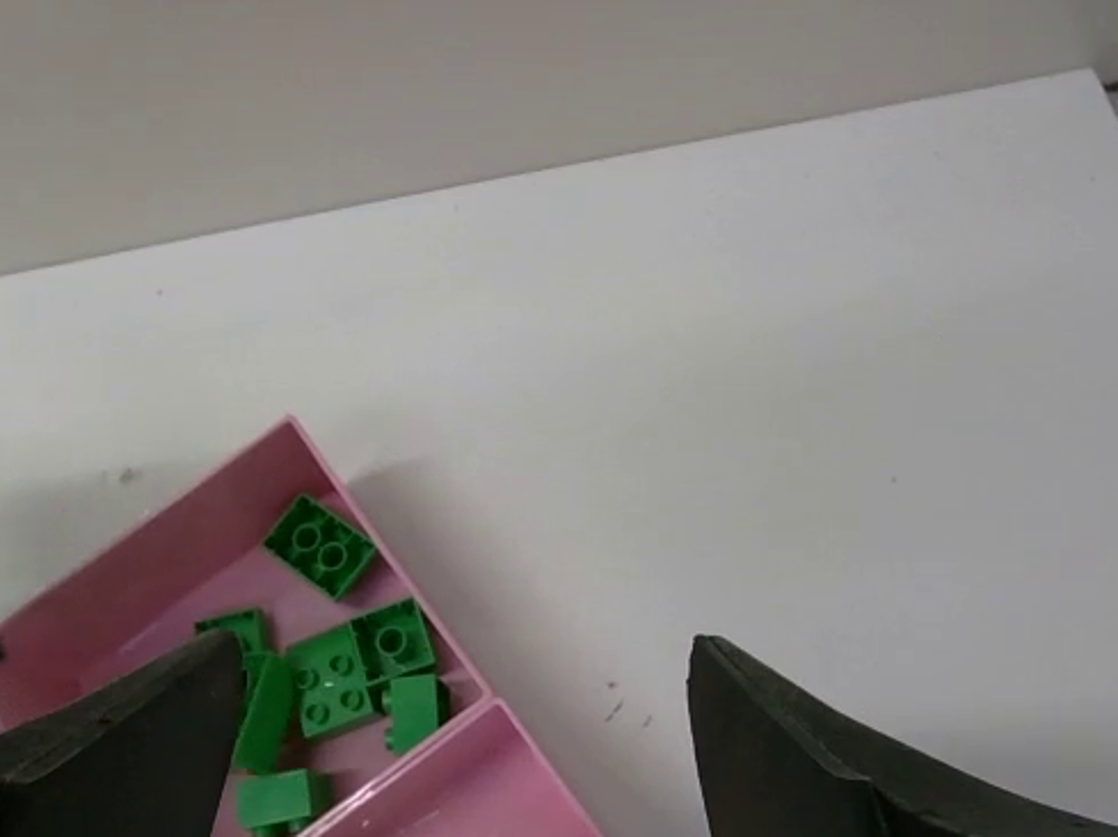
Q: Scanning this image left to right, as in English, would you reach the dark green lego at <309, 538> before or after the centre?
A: Before
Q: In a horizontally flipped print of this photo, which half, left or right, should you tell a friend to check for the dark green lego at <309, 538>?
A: Right
